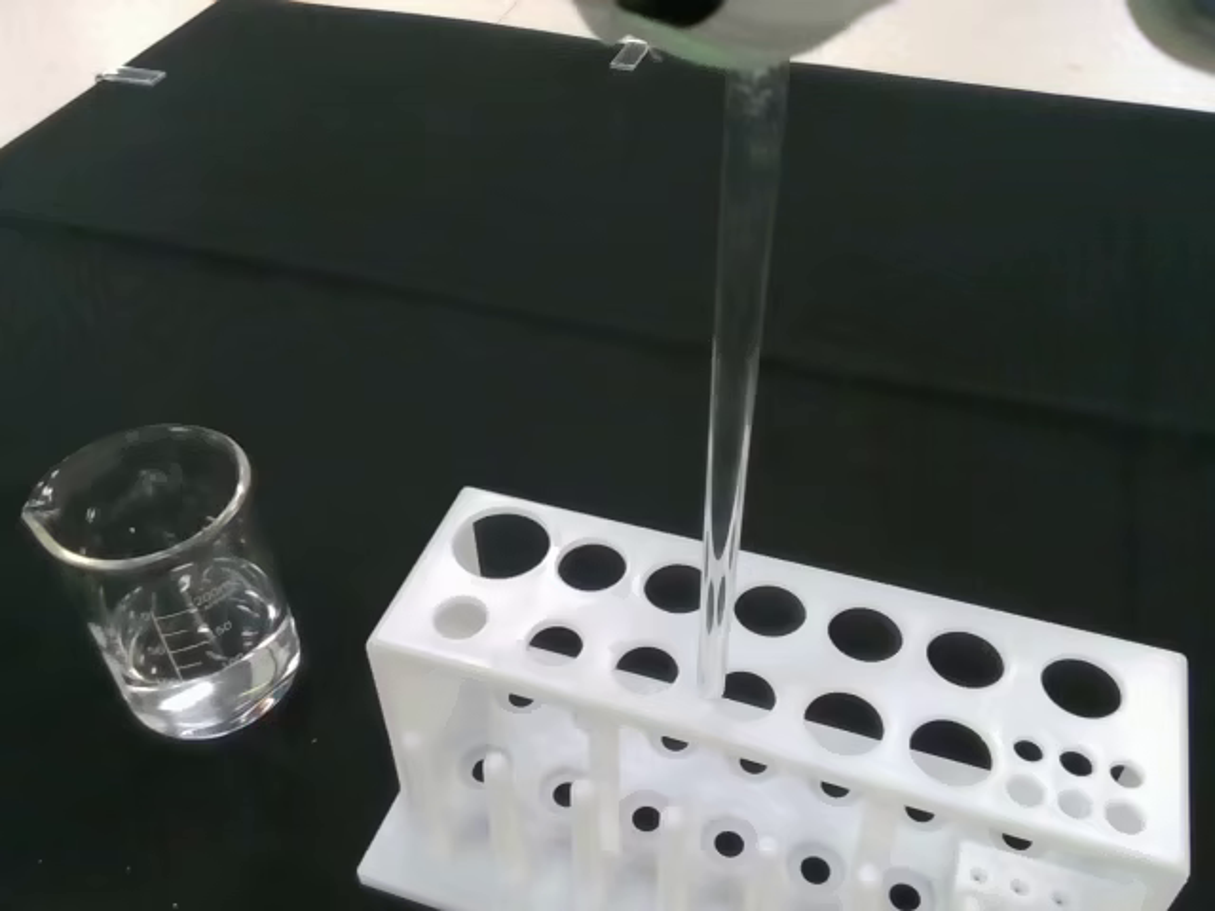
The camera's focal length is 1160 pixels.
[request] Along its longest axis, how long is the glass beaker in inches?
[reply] 4.5 inches.
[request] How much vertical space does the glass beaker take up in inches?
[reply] 3.8 inches.
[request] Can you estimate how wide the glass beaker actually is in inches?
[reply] 2.4 inches.
